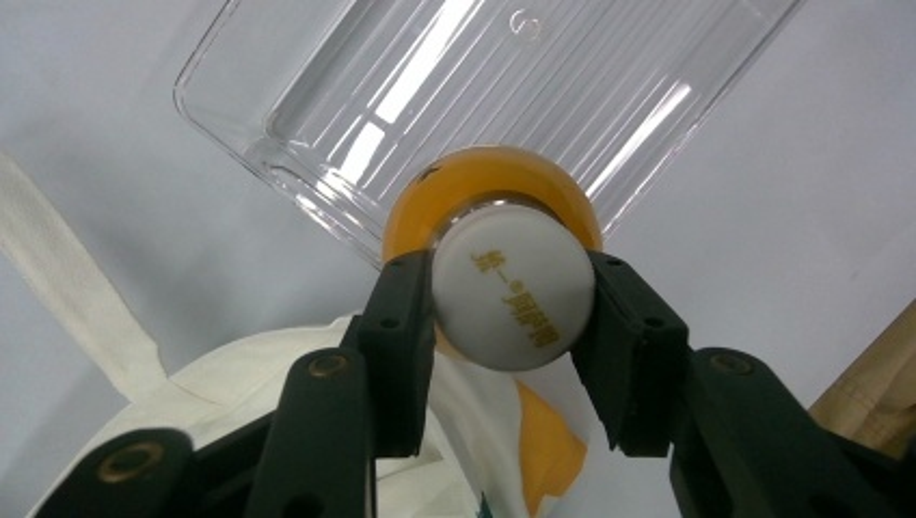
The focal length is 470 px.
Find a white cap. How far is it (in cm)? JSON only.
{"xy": [513, 275], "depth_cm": 8.8}
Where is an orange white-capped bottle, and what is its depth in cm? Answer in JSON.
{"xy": [491, 294], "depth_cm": 8.9}
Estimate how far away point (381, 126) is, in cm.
24.0
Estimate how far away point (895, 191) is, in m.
0.25
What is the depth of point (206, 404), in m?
0.21
